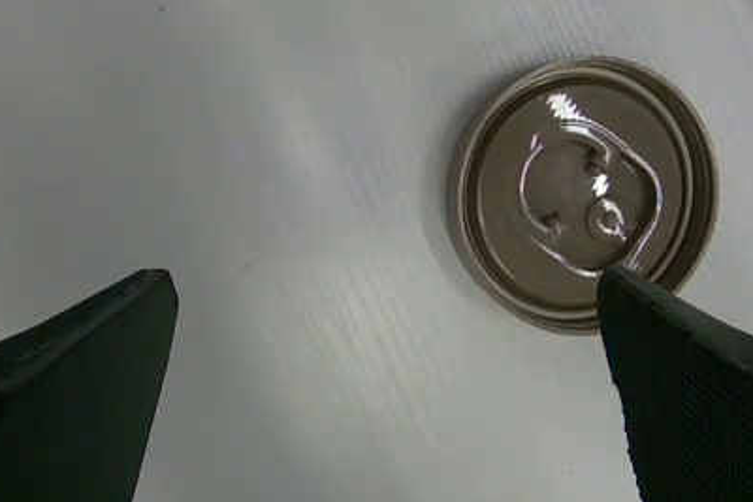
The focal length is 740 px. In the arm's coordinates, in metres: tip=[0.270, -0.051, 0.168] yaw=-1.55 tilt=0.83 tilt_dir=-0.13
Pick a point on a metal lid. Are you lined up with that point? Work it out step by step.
Metal lid: pixel (584, 168)
Going straight down, the gripper lands at: (322, 220)
Error right in the picture ≈ 0.110 m
Error up in the picture ≈ 0.020 m
Picture right, in the arm's axes = (cos(yaw), sin(yaw)) = (cos(-1.55), sin(-1.55)) = (0.021, -1.000)
Picture up, in the arm's axes = (-sin(yaw), cos(yaw)) = (1.000, 0.021)
Move = error right × picture right + error up × picture up = 0.110 × (0.021, -1.000) + 0.020 × (1.000, 0.021) = (0.022, -0.110) m
Target = tip + move = (0.270, -0.051) + (0.022, -0.110) = (0.292, -0.161) m
Distance to move = √(0.022² + (-0.110)²) = 0.112 m
Lined up (within 0.02 m)? 0.112 ≥ 0.02, so no
